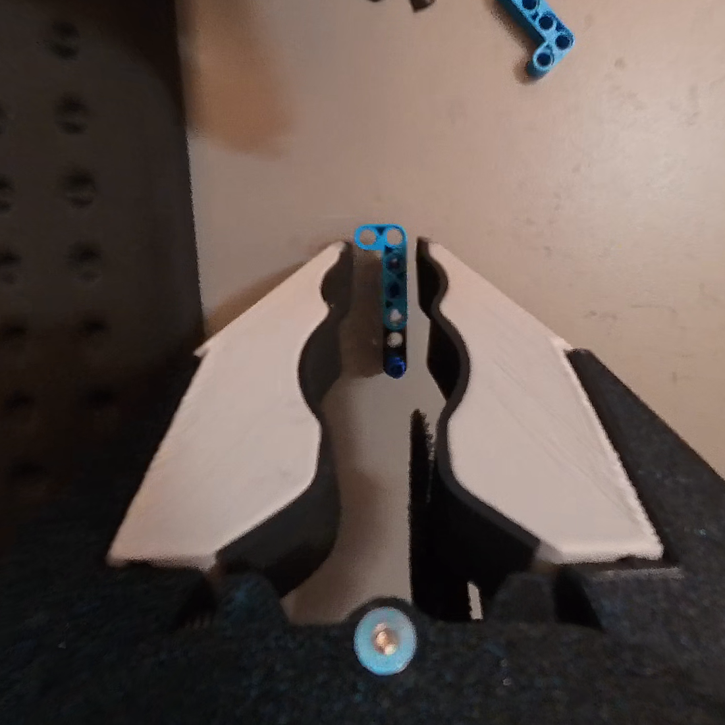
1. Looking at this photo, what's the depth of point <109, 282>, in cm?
Approx. 16.2 cm
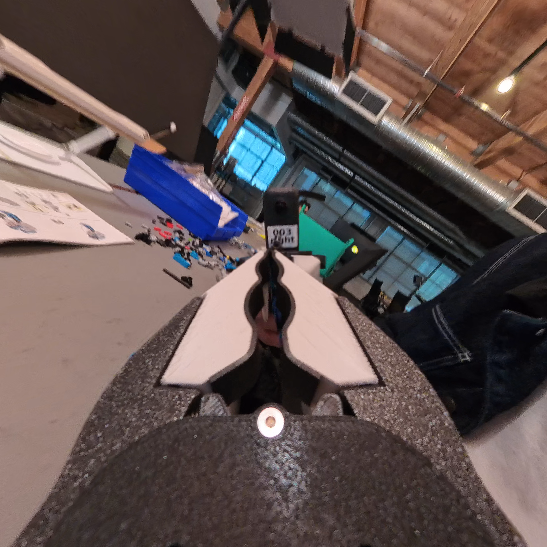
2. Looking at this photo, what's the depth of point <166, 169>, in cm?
Approx. 55.4 cm
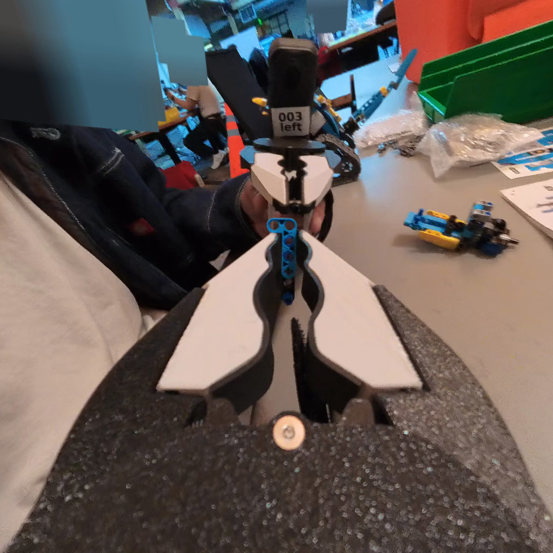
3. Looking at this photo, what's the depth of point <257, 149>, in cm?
Approx. 24.8 cm
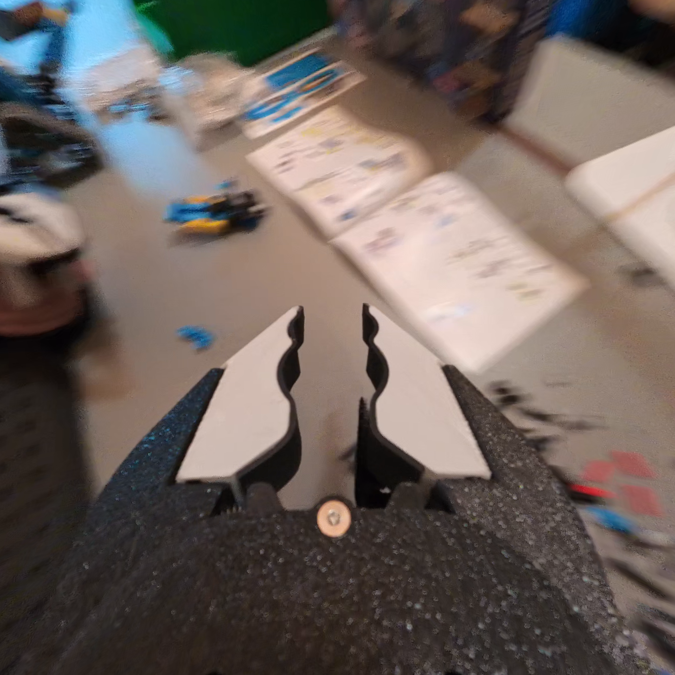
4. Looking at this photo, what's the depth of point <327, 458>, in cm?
Approx. 21.2 cm
